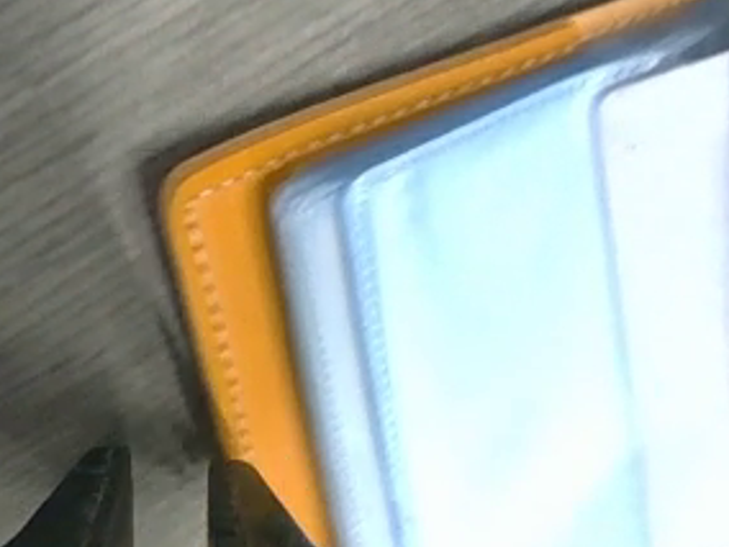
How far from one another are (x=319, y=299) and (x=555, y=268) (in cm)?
3.4

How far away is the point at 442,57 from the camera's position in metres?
0.145

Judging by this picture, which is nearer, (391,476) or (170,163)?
(170,163)

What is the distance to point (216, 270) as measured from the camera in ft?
0.456

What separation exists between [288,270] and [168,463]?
33 millimetres

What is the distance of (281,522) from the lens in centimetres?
11.3

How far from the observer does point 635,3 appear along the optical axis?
15.4 centimetres

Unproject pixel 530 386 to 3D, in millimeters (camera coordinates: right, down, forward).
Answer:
(23, 16, 161)

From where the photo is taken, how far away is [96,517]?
0.113 m

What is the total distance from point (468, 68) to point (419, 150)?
13 millimetres

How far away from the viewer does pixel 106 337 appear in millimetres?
138

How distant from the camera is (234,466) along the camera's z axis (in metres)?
0.134

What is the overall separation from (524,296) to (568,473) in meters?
0.033

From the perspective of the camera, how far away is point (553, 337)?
0.160 metres

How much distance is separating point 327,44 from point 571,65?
0.033 m

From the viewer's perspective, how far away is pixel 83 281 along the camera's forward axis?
0.439ft

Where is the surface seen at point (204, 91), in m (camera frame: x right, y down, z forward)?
(-0.019, -0.022, 0.131)

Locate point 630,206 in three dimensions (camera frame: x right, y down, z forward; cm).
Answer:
(3.4, -0.9, 15.5)
